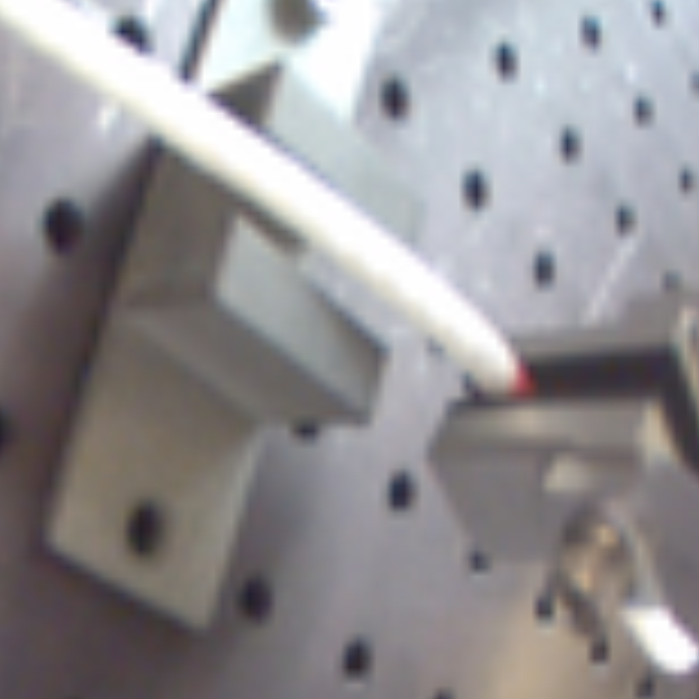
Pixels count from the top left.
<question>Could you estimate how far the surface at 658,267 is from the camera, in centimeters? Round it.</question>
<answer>24 cm</answer>
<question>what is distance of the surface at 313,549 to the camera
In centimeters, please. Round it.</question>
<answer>16 cm</answer>
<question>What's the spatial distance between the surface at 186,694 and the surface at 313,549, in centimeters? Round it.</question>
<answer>3 cm</answer>
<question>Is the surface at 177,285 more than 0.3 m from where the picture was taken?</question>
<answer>no</answer>
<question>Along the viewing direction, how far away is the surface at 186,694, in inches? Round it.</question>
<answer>6 in</answer>
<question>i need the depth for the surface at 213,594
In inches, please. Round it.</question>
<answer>6 in</answer>
